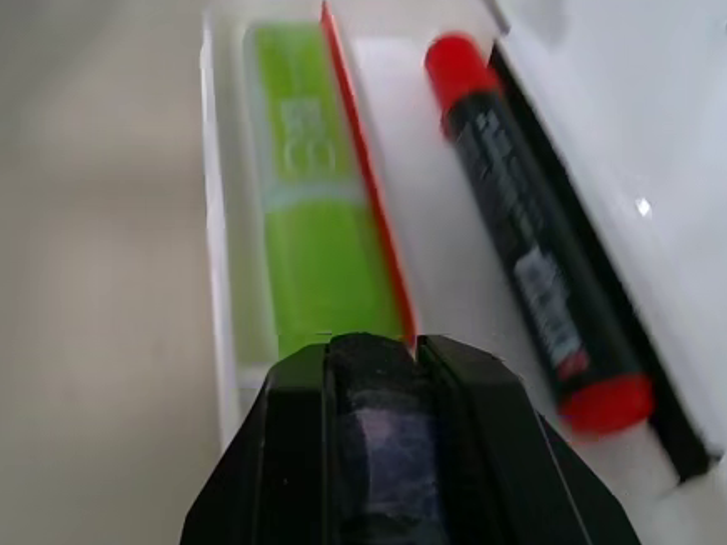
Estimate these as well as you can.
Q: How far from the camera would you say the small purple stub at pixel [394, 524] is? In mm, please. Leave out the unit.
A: 67
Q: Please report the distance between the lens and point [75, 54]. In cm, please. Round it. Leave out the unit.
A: 21
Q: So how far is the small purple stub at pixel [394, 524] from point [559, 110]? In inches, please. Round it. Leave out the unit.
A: 6
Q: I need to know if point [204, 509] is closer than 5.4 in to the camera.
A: yes
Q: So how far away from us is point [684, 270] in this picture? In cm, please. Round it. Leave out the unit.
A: 15
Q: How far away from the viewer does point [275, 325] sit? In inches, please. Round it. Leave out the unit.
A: 6
